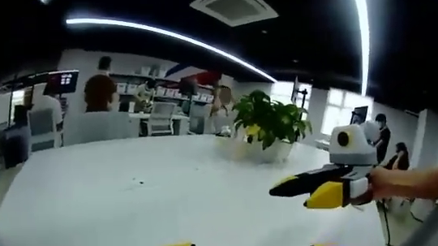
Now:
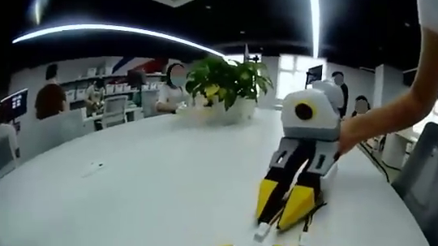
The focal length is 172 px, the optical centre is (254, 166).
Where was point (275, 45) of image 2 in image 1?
[325, 78]
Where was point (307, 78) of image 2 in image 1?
[352, 117]
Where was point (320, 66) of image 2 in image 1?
[366, 107]
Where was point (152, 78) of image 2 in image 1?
[204, 90]
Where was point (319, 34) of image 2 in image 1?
[368, 71]
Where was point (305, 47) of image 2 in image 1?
[354, 83]
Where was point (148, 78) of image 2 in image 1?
[200, 89]
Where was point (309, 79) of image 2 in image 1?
[353, 119]
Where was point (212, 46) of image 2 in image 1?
[265, 70]
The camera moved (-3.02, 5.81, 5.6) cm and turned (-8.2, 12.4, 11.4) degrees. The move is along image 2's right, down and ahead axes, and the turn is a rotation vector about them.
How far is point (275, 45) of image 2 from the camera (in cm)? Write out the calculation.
In image 1: (325, 78)
Lens distortion: too large to triangulate
Depth ≈ 445.6 cm
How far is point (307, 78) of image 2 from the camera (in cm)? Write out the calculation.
In image 1: (352, 117)
Lens distortion: too large to triangulate
Depth ≈ 280.8 cm
